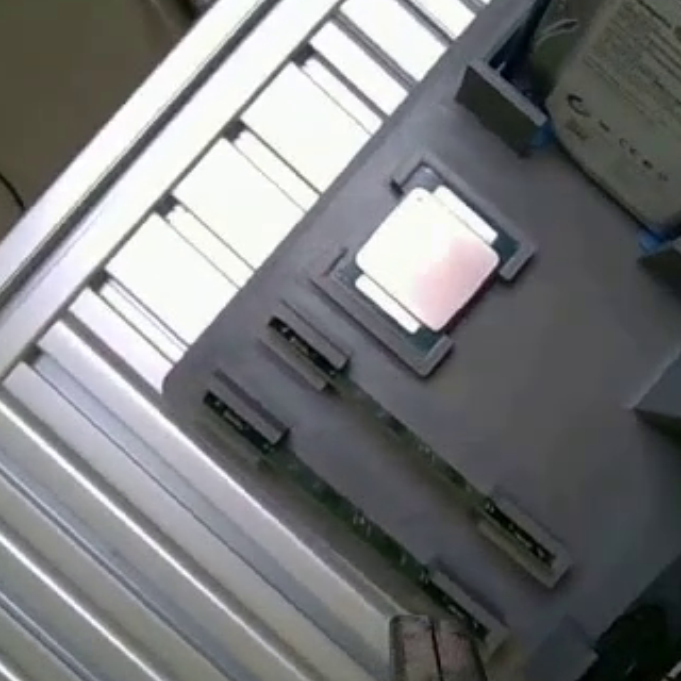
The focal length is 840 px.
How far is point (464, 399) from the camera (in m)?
0.322
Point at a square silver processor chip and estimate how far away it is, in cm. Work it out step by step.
Position in the image: (422, 254)
Endpoints: (383, 220), (471, 298)
Apparent size = √((471 − 383)² + (298 − 220)²) = 118 px
Real size ≈ 4.3 cm
Distance = focal length × real size / apparent size = 840 × 4.3 / 118 = 30.6 cm
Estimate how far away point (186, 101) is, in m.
0.330
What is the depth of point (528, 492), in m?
0.324
